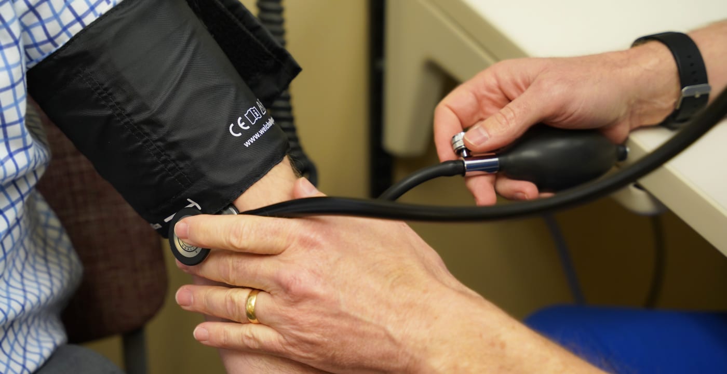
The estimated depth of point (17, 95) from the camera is 45.5 cm.
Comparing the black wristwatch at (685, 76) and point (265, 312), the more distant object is the black wristwatch at (685, 76).
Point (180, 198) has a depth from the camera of 49.5 cm.
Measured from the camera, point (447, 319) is 47.9 cm away.
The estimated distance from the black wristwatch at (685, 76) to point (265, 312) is 33.5 cm.
